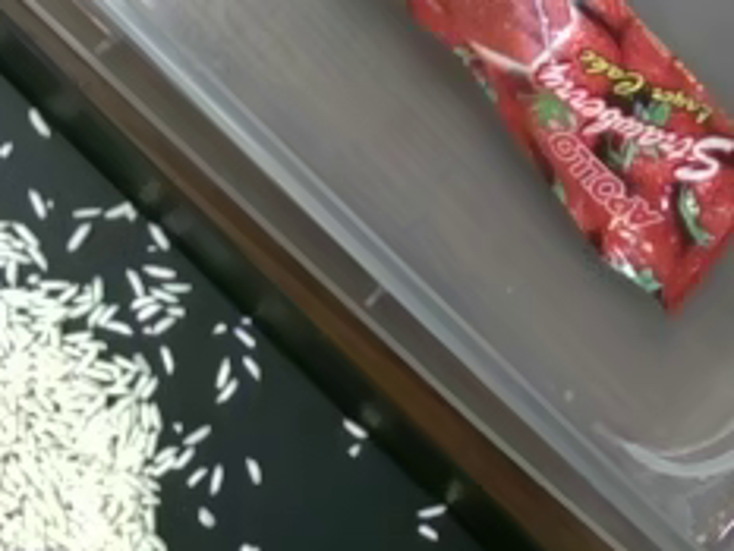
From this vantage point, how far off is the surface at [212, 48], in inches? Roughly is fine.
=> Approximately 10 in.
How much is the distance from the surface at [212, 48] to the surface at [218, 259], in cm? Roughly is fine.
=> Roughly 5 cm in a straight line.
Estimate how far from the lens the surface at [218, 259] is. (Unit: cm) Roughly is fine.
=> Maybe 25 cm.
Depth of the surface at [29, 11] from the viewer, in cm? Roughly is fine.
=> About 25 cm.
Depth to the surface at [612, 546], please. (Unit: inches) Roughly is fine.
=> The surface at [612, 546] sits about 10 in away.
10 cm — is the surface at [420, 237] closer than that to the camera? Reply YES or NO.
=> NO
